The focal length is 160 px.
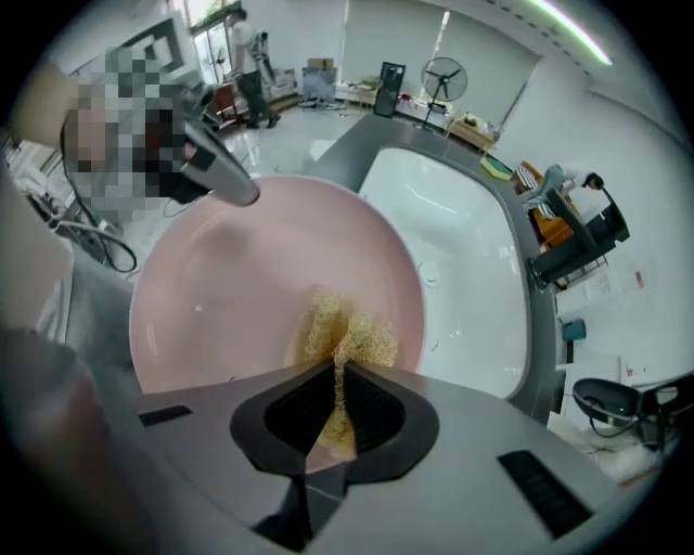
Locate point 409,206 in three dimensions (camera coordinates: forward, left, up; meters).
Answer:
(0.328, -0.139, 0.158)

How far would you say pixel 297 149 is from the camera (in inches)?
59.92

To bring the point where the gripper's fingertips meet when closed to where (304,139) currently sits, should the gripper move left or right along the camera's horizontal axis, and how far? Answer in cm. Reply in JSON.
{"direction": "left", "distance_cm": 49.3}

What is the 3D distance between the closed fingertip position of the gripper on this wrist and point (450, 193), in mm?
400

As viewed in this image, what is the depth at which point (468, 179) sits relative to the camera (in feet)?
0.952

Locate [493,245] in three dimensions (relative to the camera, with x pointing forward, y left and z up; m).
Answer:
(0.253, -0.288, 0.065)

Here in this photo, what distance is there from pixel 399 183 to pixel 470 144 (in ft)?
12.995

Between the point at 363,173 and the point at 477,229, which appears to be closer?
the point at 363,173

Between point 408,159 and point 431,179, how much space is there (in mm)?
65

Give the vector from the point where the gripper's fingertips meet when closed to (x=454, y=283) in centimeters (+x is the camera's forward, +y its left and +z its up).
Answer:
(19.9, -23.4, 4.4)

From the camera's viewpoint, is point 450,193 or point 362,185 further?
point 450,193

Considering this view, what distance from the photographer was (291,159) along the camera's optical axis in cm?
143.0

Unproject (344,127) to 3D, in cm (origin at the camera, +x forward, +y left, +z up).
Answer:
(183.9, 1.4, 213.8)

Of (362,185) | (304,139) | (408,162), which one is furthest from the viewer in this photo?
(304,139)

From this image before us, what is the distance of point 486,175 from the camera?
30.0 cm

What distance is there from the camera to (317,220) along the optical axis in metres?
0.147

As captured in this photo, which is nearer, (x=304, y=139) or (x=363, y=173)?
(x=363, y=173)

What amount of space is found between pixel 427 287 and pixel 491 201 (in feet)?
0.842

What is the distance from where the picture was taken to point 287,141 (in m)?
1.586

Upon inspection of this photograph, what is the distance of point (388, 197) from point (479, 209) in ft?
0.706

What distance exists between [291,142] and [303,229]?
221.0cm

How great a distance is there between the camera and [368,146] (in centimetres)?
25.6

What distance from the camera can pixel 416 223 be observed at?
0.340 meters

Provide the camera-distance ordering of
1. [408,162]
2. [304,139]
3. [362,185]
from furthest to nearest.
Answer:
[304,139] > [408,162] > [362,185]

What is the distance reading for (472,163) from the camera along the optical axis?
12.20 inches

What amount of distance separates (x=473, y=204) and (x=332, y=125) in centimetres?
258.3
